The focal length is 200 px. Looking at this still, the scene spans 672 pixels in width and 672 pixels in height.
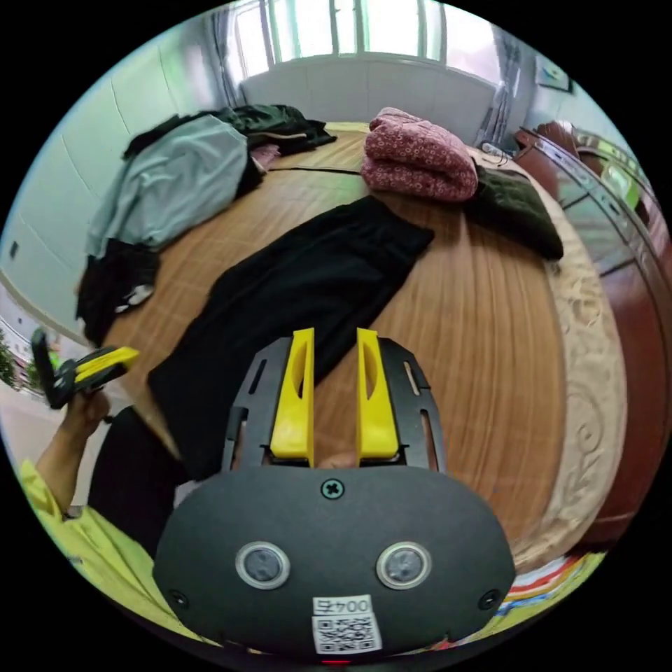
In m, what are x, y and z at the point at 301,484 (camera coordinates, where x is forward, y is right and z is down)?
(0.045, -0.010, 0.040)

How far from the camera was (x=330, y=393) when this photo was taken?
228 mm

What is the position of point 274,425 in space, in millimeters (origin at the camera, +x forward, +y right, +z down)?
(67, -24, 31)

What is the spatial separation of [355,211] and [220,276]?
276 millimetres

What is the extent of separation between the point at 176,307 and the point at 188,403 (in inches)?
7.86

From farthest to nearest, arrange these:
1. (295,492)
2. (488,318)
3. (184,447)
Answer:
(488,318) → (184,447) → (295,492)

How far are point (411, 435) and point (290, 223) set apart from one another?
418 mm

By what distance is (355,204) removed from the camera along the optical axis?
1.097 ft

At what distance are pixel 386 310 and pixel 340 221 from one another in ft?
0.623

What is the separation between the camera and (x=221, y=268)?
31.9 cm

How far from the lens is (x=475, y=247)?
0.316 m

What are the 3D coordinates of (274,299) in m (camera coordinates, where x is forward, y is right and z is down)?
(0.262, -0.090, -0.058)

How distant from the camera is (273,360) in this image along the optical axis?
94 millimetres

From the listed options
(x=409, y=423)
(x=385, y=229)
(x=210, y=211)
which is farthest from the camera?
(x=210, y=211)

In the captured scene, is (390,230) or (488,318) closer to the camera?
(488,318)

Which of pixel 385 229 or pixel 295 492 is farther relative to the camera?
pixel 385 229

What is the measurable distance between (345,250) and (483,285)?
0.817ft

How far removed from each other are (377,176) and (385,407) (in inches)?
19.32

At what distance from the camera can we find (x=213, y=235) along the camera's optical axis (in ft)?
1.198

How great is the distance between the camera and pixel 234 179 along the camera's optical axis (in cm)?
37.6

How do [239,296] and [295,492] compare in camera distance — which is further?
[239,296]

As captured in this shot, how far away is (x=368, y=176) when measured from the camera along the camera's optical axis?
1.159ft

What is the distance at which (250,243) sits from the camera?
33.9 centimetres
